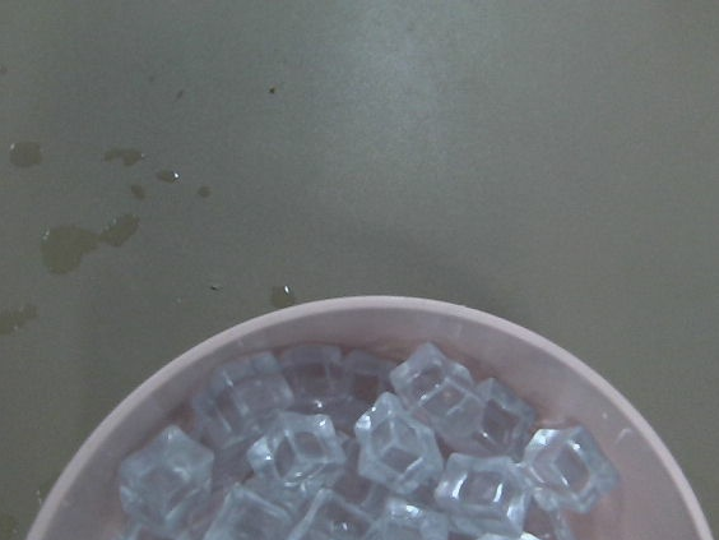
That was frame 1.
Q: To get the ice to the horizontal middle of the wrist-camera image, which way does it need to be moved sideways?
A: right
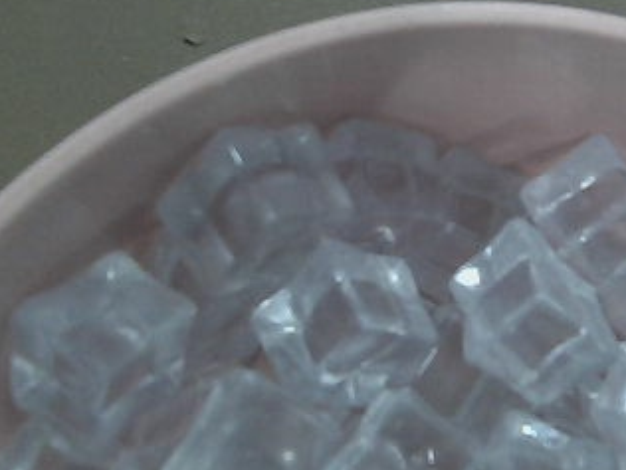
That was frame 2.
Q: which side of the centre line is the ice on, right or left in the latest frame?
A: right
